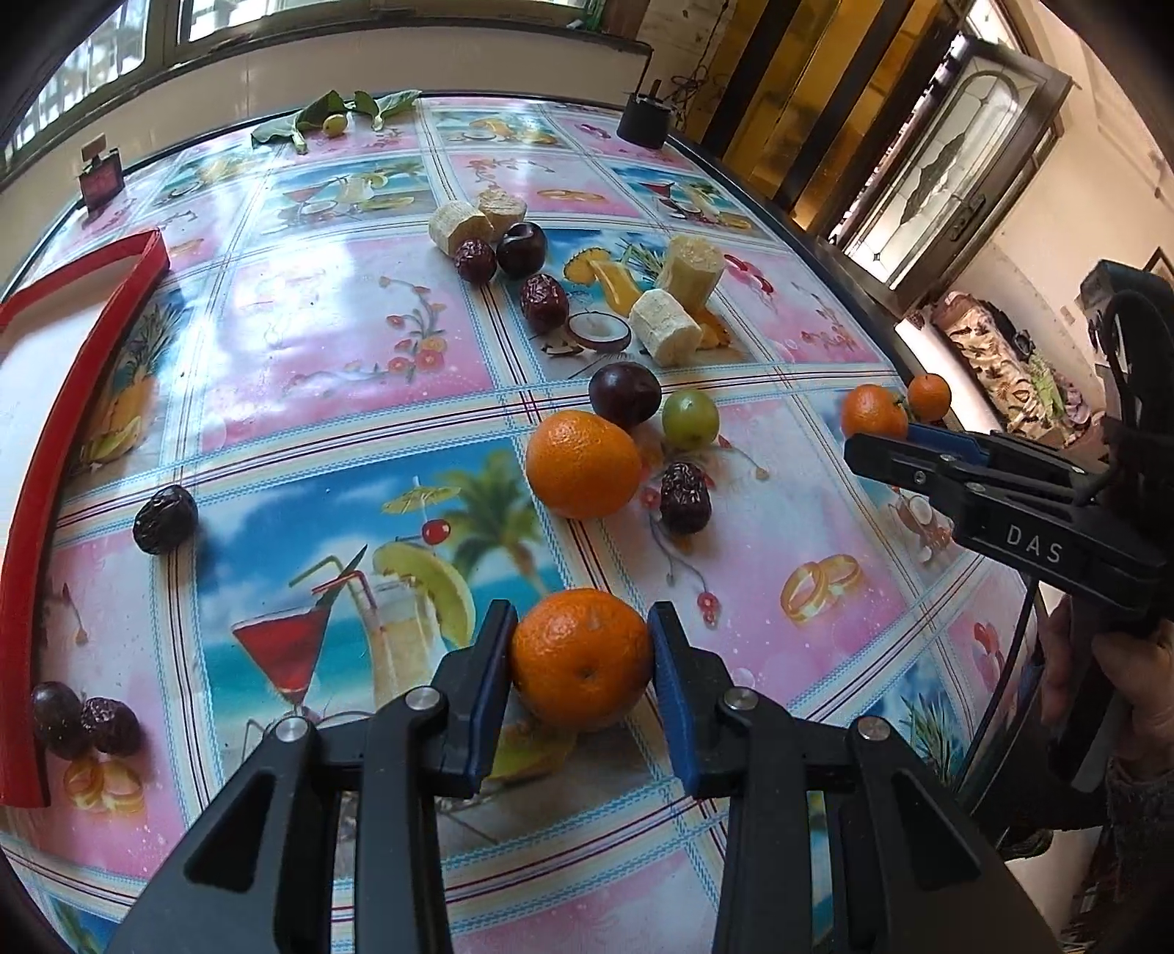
Suppose the lens is sharp at the distance of the green fruit @ <690, 419>. Is the orange @ <580, 650> blurry from being in front of the focus or behind the focus? in front of the focus
Turn the image upside down: which of the green fruit @ <690, 419> or the orange @ <580, 650> would now appear lower? the green fruit
